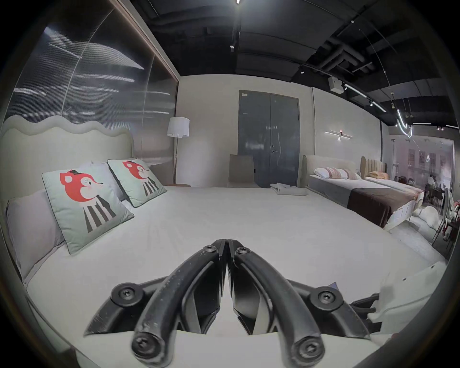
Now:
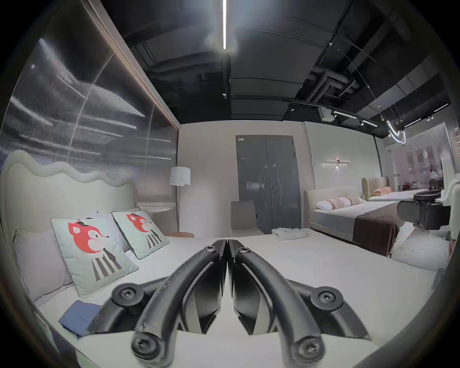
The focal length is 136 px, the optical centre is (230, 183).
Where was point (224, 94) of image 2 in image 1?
[232, 47]
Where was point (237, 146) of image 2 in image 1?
[240, 101]
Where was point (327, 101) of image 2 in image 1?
[339, 73]
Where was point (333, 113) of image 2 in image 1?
[343, 85]
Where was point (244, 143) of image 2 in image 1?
[247, 99]
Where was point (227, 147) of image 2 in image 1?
[228, 101]
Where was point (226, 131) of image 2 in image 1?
[229, 85]
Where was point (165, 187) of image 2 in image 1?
[163, 139]
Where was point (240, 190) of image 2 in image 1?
[239, 145]
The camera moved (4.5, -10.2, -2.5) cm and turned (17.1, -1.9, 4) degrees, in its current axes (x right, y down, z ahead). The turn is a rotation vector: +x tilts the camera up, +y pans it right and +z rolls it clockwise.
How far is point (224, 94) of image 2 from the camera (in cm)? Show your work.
In image 1: (232, 47)
Lens distortion: too large to triangulate
Depth by eye ≈ 189.2 cm
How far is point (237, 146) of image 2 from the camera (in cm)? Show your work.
In image 1: (240, 101)
Lens distortion: too large to triangulate
Depth by eye ≈ 303.1 cm
